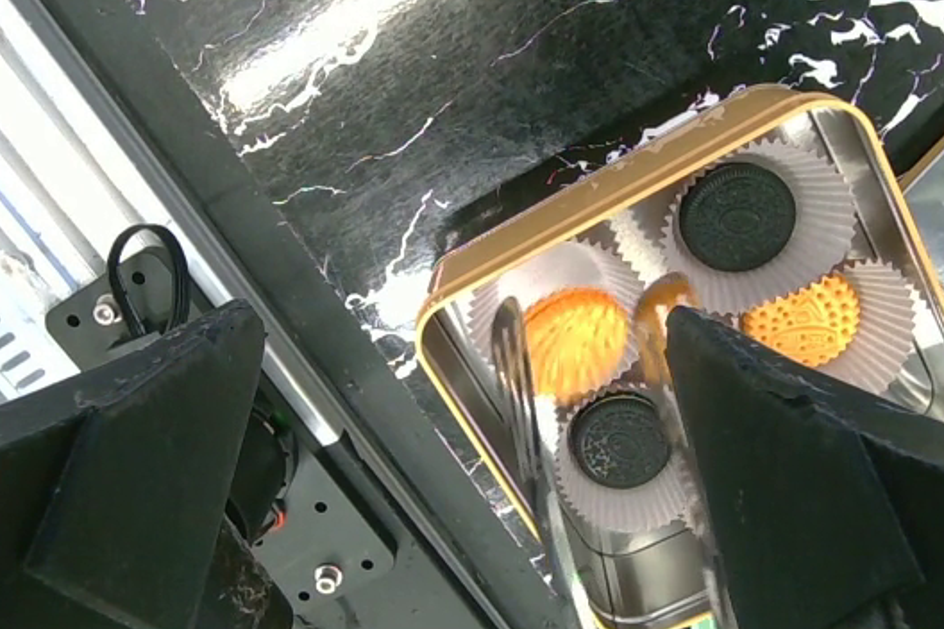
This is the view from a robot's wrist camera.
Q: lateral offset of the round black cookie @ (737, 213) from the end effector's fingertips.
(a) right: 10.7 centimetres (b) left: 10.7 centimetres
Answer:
(a) right: 10.7 centimetres
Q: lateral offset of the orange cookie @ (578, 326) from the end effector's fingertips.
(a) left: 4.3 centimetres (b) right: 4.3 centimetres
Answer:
(b) right: 4.3 centimetres
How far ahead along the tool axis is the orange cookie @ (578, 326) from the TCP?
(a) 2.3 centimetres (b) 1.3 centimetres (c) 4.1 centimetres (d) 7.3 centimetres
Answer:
(d) 7.3 centimetres
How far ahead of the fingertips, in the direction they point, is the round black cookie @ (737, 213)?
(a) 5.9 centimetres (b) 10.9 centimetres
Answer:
(b) 10.9 centimetres
